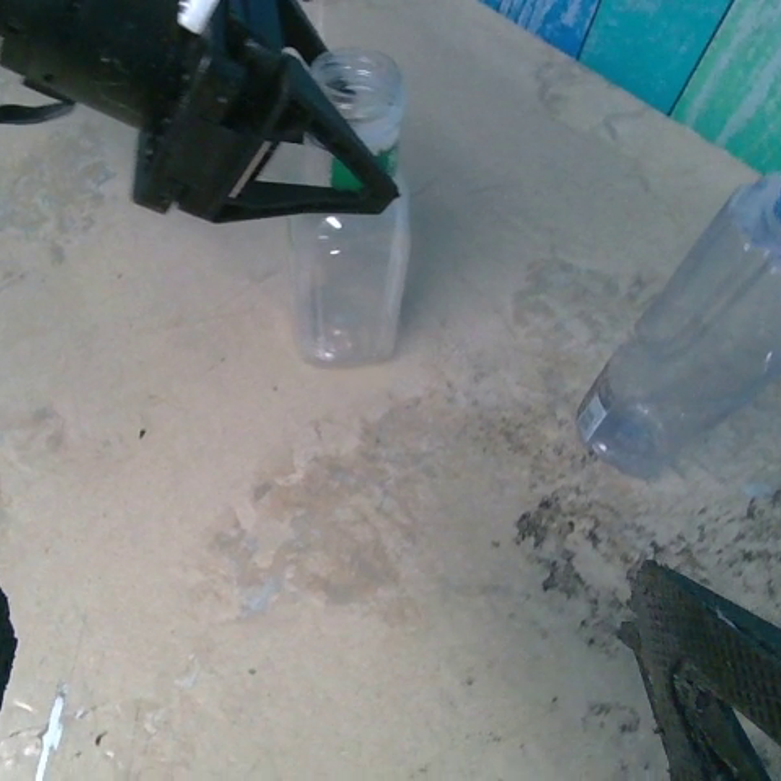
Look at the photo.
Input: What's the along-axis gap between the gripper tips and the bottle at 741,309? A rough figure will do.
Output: 14 cm
